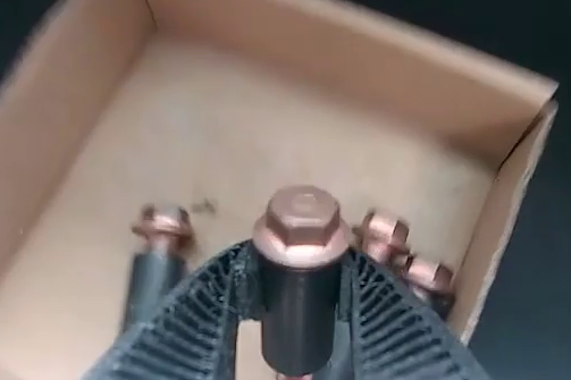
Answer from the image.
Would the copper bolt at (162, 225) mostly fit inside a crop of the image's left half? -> Yes.
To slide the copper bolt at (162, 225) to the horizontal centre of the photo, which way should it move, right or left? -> Right.
